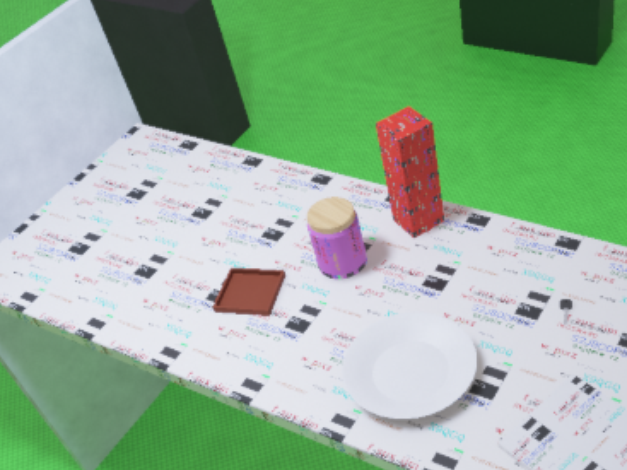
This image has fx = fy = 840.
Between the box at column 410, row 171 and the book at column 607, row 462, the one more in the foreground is the book.
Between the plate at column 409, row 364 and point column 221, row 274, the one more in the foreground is the plate at column 409, row 364.
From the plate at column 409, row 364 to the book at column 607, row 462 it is 0.33 m.
